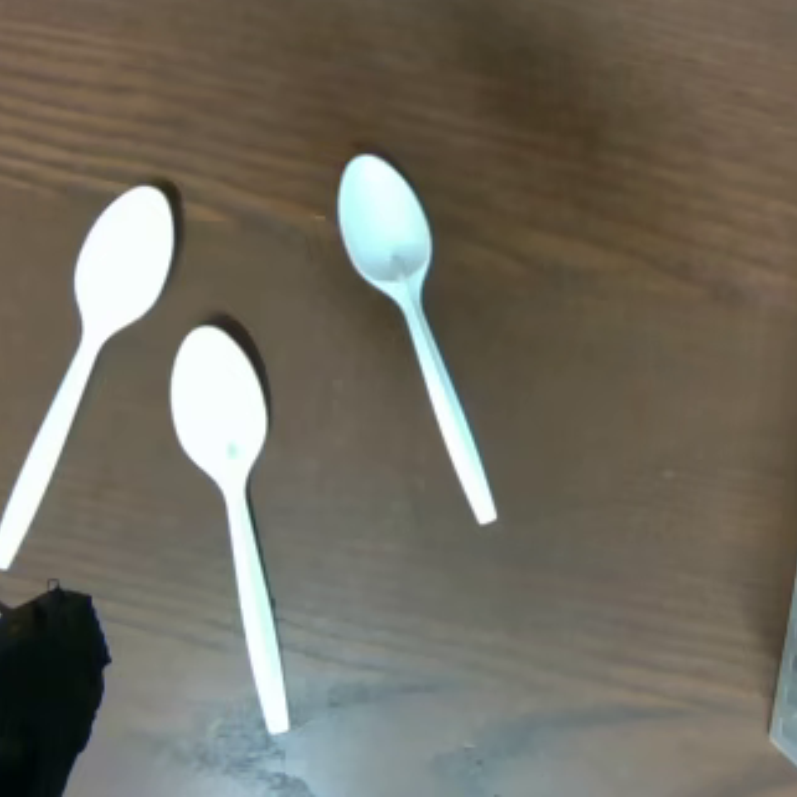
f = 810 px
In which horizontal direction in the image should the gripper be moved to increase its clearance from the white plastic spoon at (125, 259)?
right
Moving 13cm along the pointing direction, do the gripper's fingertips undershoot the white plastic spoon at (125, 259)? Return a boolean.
true
